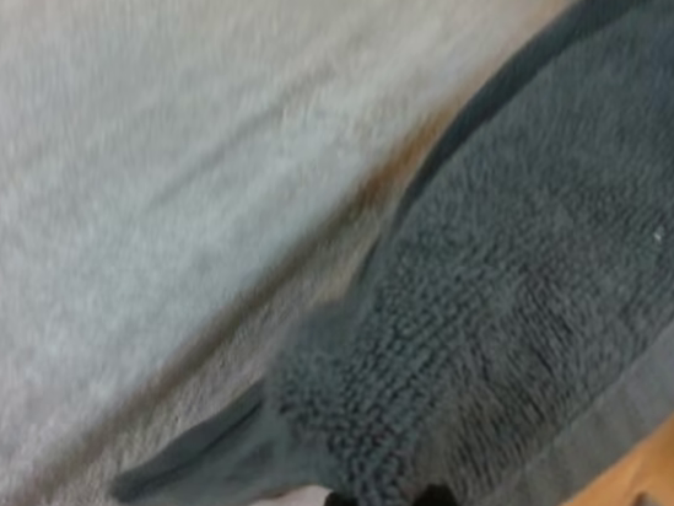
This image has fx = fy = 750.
In terms of distance from the camera, does the surface at (16, 111) exceed the surface at (445, 43)? True or false?
false
What's the camera's distance to the surface at (30, 408)?
The camera depth at the surface at (30, 408) is 12.9in.
Calculate the distance from the surface at (16, 111) to the surface at (278, 278).
The direct distance between the surface at (16, 111) and the surface at (278, 278) works out to 5.6in.
